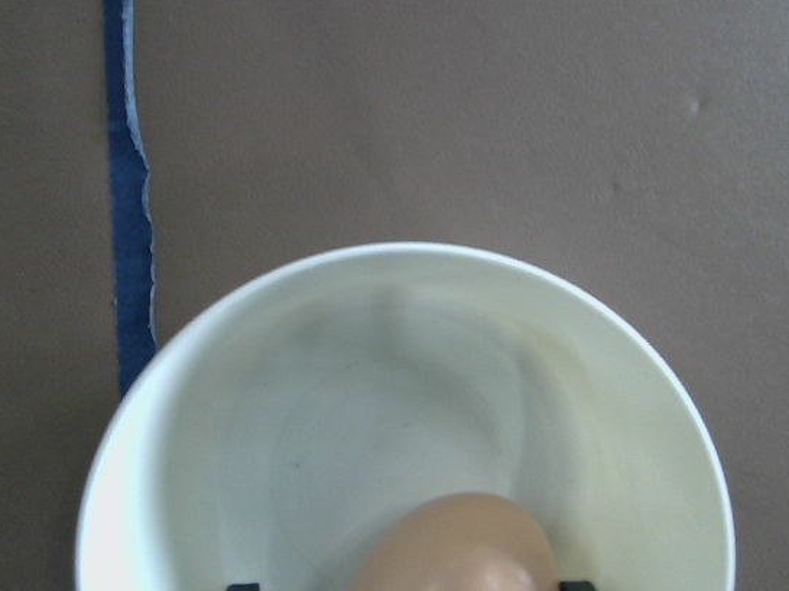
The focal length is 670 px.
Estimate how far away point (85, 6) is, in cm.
16.3
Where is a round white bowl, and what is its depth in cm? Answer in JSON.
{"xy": [262, 390], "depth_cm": 16.0}
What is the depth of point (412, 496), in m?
0.163
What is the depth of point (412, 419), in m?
0.163
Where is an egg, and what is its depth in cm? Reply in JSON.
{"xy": [461, 545], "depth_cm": 15.1}
